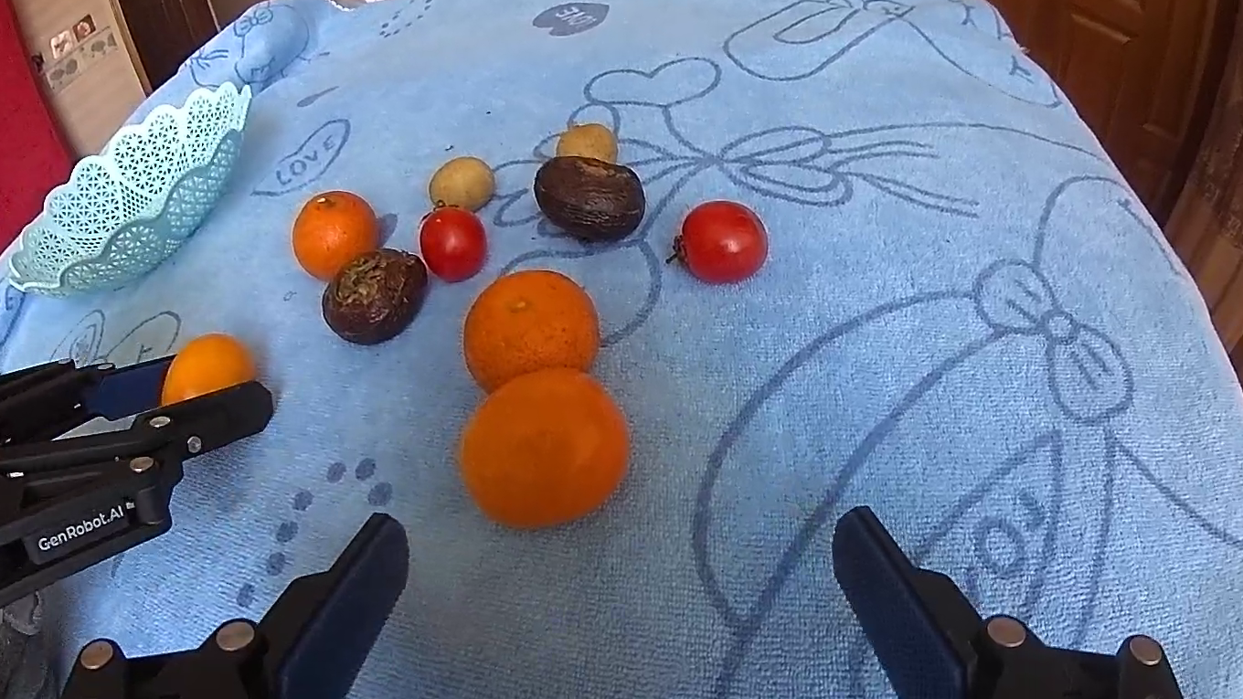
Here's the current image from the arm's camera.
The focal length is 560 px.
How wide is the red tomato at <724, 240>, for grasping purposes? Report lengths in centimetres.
2.9 centimetres
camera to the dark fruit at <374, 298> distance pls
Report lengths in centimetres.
17.9 centimetres
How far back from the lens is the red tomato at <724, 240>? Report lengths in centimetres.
17.2 centimetres
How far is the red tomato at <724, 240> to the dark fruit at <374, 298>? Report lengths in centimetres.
11.8 centimetres
